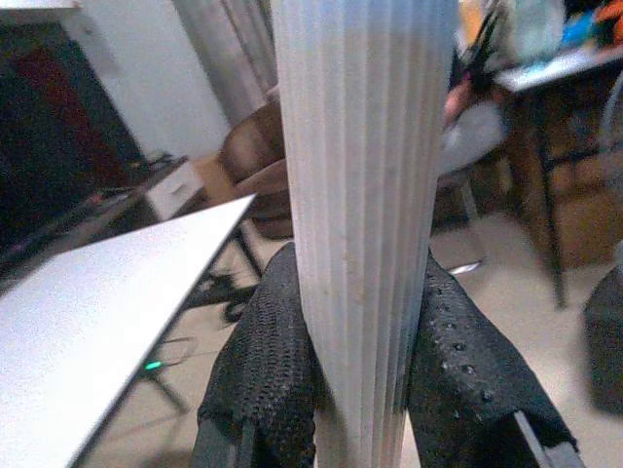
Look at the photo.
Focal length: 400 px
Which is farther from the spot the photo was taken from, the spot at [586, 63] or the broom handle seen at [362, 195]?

The spot at [586, 63].

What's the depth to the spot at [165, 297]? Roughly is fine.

65 centimeters.

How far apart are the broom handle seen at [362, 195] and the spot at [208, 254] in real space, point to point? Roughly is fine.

70 centimeters.

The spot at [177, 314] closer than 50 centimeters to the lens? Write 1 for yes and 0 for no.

0

